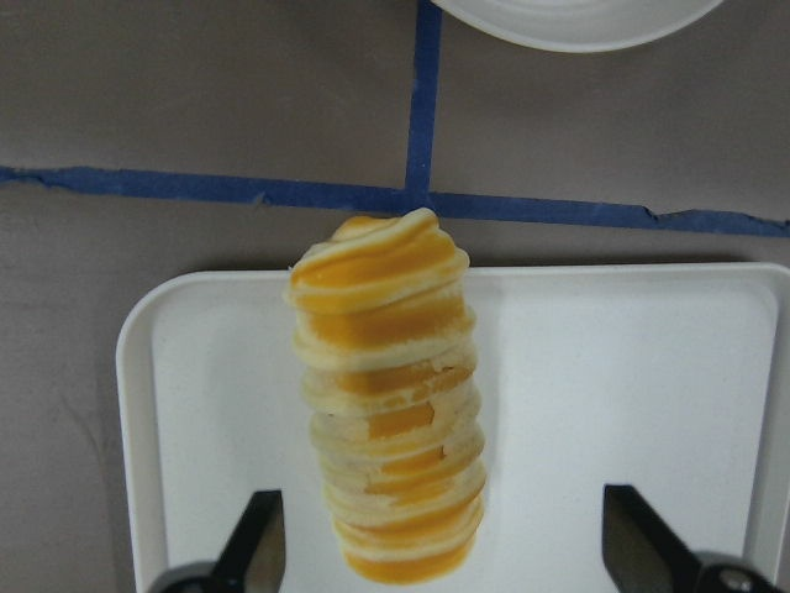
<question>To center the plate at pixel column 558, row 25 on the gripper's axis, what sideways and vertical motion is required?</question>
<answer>4.9 centimeters right, 15.3 centimeters up</answer>
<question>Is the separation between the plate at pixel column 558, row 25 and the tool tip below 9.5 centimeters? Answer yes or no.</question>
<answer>no</answer>
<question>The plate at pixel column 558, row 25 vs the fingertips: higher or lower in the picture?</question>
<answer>higher</answer>
